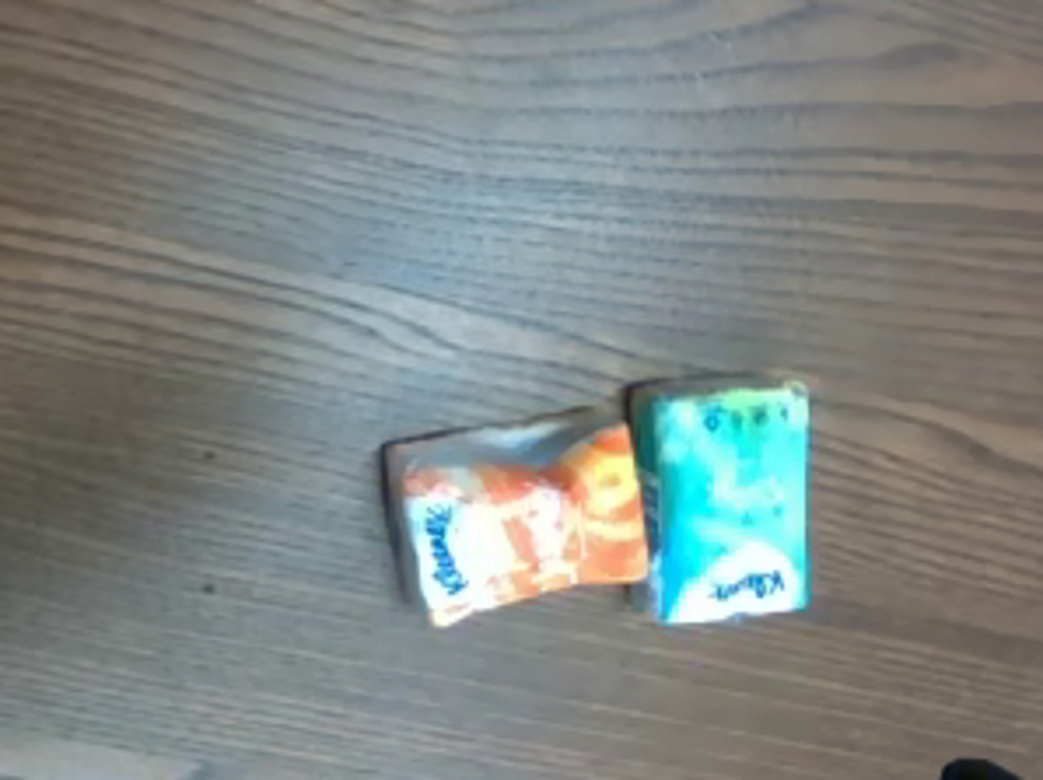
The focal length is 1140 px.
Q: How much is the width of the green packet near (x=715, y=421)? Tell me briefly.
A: Looks like 5.1 cm.
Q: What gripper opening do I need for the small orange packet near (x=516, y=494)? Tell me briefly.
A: About 7.5 cm, judging by the image.
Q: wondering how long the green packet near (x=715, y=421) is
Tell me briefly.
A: Estimated 7.6 cm.
